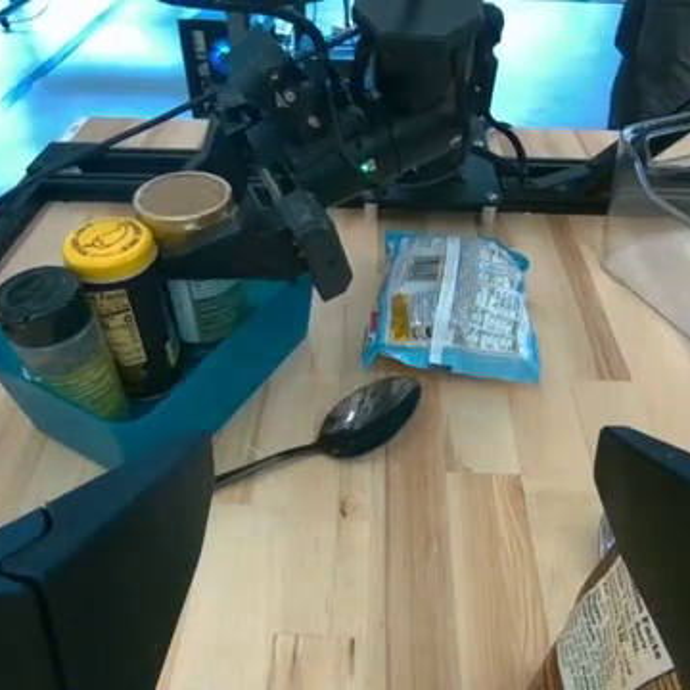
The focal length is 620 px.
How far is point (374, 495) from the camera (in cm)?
35.4
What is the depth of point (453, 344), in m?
0.407
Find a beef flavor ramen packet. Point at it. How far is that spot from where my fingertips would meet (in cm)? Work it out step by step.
Where the fingertips would meet: pixel (416, 460), depth: about 11.0 cm
Beef flavor ramen packet: pixel (451, 317), depth: about 41.0 cm
Ahead = object depth - fingertip depth = 41.0 - 11.0 = 30.0 cm
Right of the fingertips: about 5.1 cm
Down from the fingertips: about -4.2 cm
Total distance = sqrt(ahead^2 + right^2 + down^2) = sqrt(30.0^2 + 5.1^2 + (-4.2)^2) = 30.7 cm
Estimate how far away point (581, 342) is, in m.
0.451
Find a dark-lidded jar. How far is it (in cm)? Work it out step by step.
Location: (41, 309)
Edges: (25, 367), (99, 330)
Apparent size = sqrt((99 - 25)^2 + (367 - 330)^2) = 83 px
Physical size: about 4.2 cm
Depth = focal length * physical size / apparent size = 620 * 4.2 / 83 = 31.4 cm
